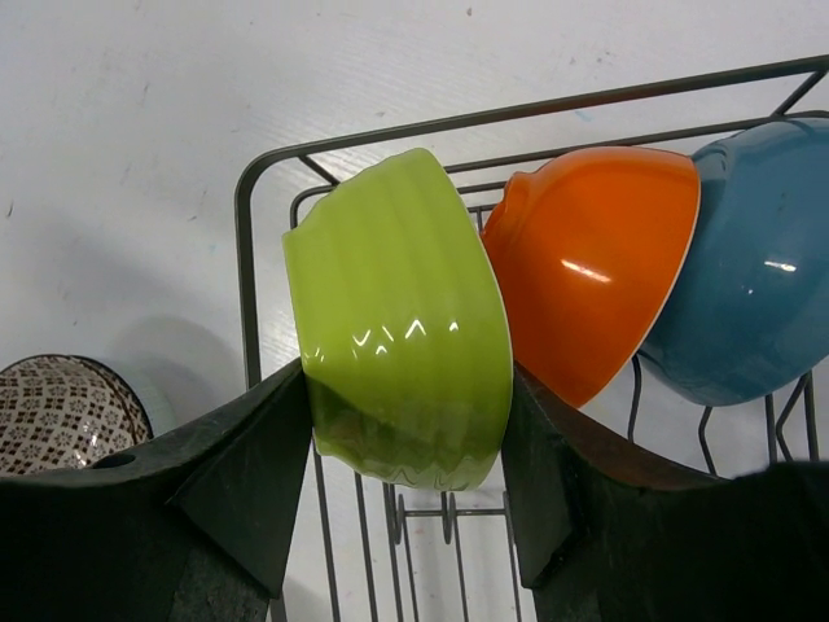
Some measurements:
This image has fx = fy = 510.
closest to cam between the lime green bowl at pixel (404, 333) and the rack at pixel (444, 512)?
lime green bowl
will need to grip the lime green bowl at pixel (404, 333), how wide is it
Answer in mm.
50
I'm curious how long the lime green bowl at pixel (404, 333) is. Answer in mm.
92
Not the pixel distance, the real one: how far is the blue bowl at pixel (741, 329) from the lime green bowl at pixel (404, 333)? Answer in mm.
116
